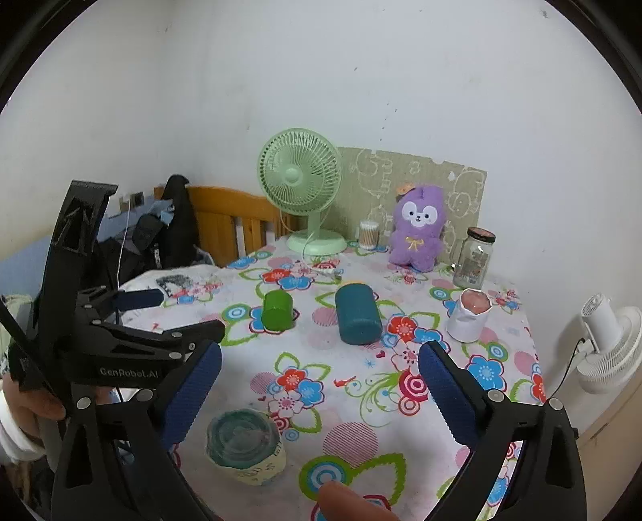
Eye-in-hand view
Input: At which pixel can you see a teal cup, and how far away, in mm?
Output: 356,316, 349mm
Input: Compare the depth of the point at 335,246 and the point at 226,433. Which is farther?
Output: The point at 335,246 is deeper.
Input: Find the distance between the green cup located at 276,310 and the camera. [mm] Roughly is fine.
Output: The camera is 367mm from the green cup located at 276,310.
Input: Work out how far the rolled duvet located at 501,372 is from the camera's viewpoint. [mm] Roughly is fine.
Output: This photo doesn't show any rolled duvet.
